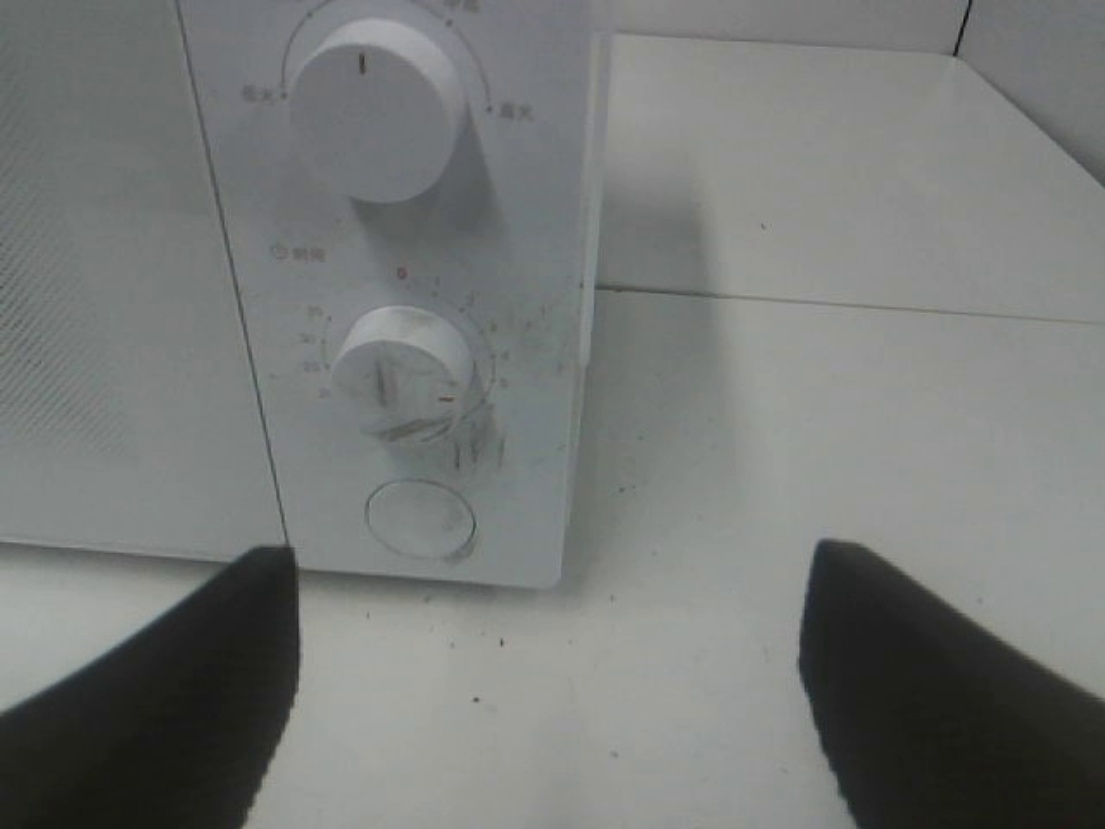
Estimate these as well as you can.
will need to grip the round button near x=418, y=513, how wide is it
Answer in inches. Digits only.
1.4
